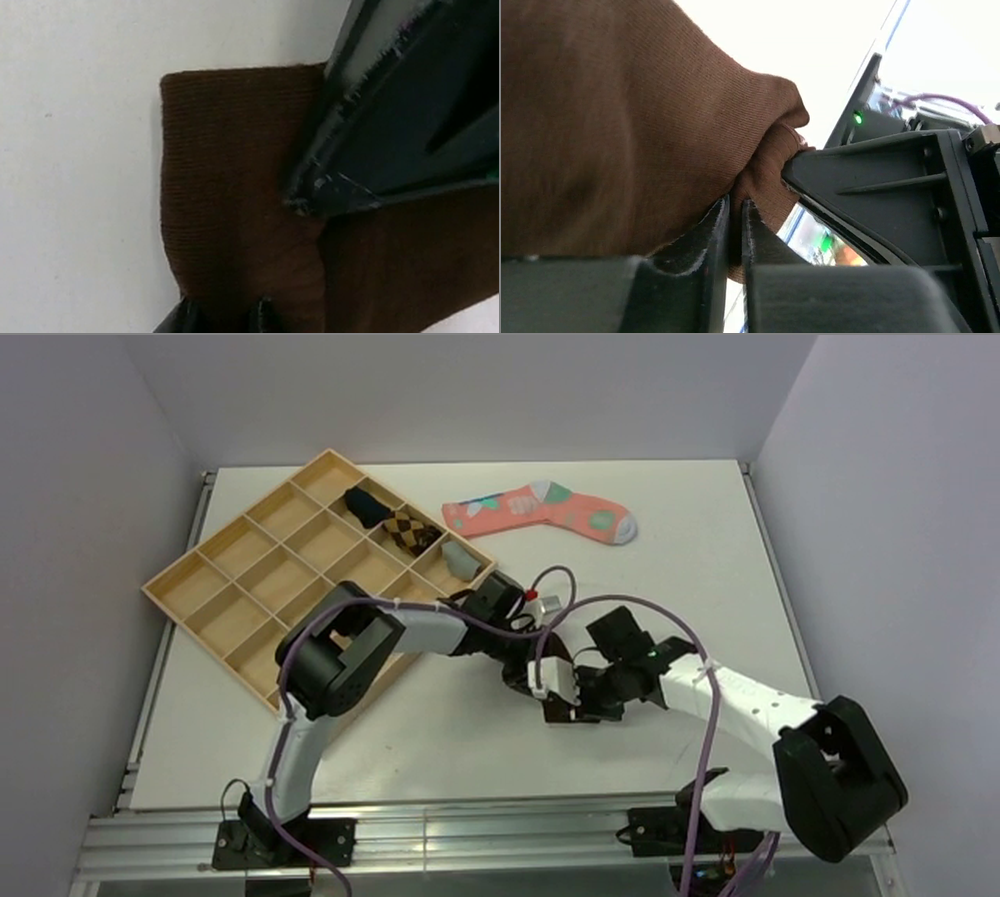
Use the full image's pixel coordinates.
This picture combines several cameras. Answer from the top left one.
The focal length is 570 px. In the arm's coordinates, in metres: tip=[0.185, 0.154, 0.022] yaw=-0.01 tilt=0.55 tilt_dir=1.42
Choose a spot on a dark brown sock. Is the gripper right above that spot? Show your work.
Dark brown sock: at (241, 171)
Where the gripper would land: (224, 310)
Offset right in the picture ≈ 0.005 m
Offset up in the picture ≈ 0.037 m
Picture right, in the arm's axes = (cos(yaw), sin(yaw)) = (cos(-0.01), sin(-0.01)) = (1.000, -0.010)
Picture up, in the arm's axes = (-sin(yaw), cos(yaw)) = (0.010, 1.000)
Move = offset right * picture right + offset up * picture up = 0.005 * (1.000, -0.010) + 0.037 * (0.010, 1.000) = (0.005, 0.037) m
Target = tip + move = (0.185, 0.154) + (0.005, 0.037) = (0.190, 0.191) m
Length of the move = sqrt(0.005^2 + 0.037^2) = 0.037 m
Lined up (within 0.02 m)? 0.037 >= 0.02, so no
